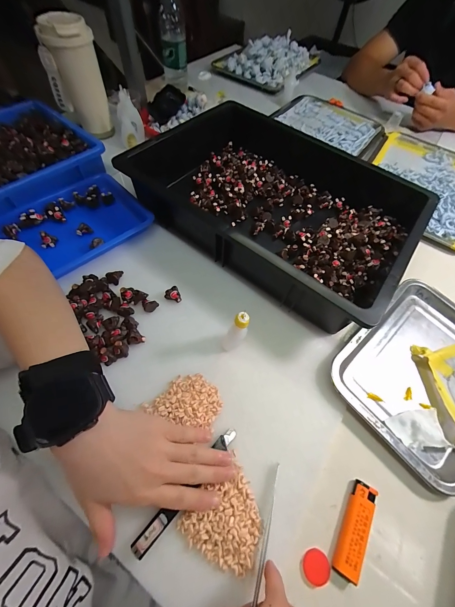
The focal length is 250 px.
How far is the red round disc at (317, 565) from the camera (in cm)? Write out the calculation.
Endpoints: (315, 547), (315, 588)
Physical size: about 3.9 cm
Size in the image = 588 - 547 = 41 px
Depth = focal length * physical size / size in the image = 250 * 3.9 / 41 = 23.8 cm
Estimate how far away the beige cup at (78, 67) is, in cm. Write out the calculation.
Endpoints: (67, 11), (95, 137)
Physical size: about 25.0 cm
Size in the image = sqrt((95 - 67)^2 + (137 - 11)^2) = 129 px
Depth = focal length * physical size / size in the image = 250 * 25.0 / 129 = 48.4 cm
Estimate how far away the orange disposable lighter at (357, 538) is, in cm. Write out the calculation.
Endpoints: (365, 483), (343, 578)
Physical size: about 9.9 cm
Size in the image = sqrt((365 - 343)^2 + (578 - 483)^2) = 98 px
Depth = focal length * physical size / size in the image = 250 * 9.9 / 98 = 25.3 cm
